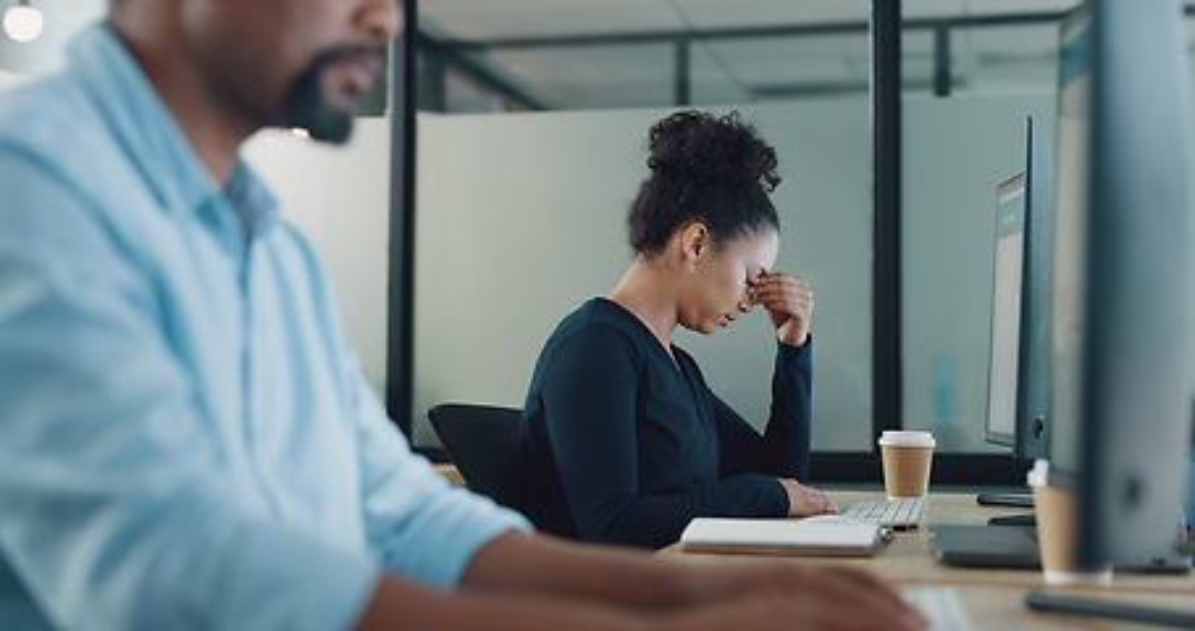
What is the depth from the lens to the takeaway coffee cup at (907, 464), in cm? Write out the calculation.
Opposite edges: (907, 430), (907, 497)
Real span across the line of sight ≈ 11.5 cm
Span in the image = 497 - 430 = 67 px
Focal length ≈ 1200 px
Distance from the camera = focal length × real span / span in the image = 1200 × 11.5 / 67 = 206.0 cm
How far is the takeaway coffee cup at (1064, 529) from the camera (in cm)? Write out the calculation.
Opposite edges: (1045, 459), (1064, 584)
Real span across the line of sight ≈ 12.0 cm
Span in the image = √((1064 - 1045)² + (584 - 459)²) = 126 px
Distance from the camera = focal length × real span / span in the image = 1200 × 12.0 / 126 = 114.3 cm
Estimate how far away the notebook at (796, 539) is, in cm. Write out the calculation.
Opposite edges: (681, 537), (888, 537)
Real span across the line of sight ≈ 23.6 cm
Span in the image = 888 - 681 = 207 px
Distance from the camera = focal length × real span / span in the image = 1200 × 23.6 / 207 = 136.8 cm
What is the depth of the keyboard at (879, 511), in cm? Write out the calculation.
Opposite edges: (842, 513), (925, 511)
Real span across the line of sight ≈ 11.9 cm
Span in the image = √((925 - 842)² + (513 - 511)²) = 83 px
Distance from the camera = focal length × real span / span in the image = 1200 × 11.9 / 83 = 172.0 cm
